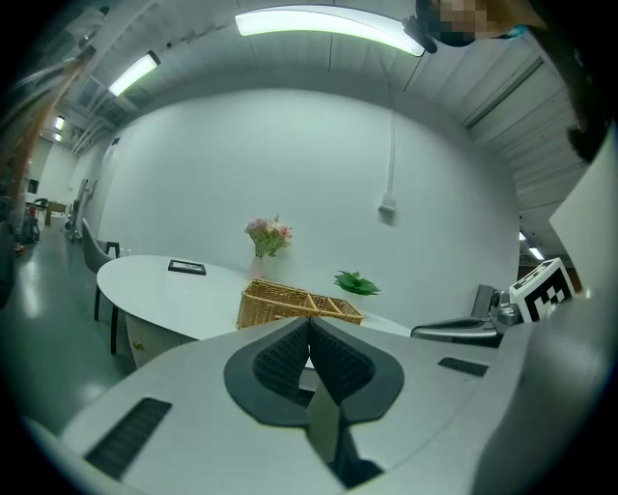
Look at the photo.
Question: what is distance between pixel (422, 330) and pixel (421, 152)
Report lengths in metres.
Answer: roughly 1.264 metres

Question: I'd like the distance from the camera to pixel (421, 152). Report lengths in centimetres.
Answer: Around 81.9 centimetres.

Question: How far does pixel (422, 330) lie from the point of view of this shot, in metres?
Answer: Approximately 0.141 metres.

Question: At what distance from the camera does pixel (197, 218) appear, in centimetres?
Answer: Pixel (197, 218) sits about 80.0 centimetres away.

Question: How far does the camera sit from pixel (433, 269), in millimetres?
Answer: Estimated at 796 millimetres.

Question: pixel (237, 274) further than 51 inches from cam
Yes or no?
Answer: no

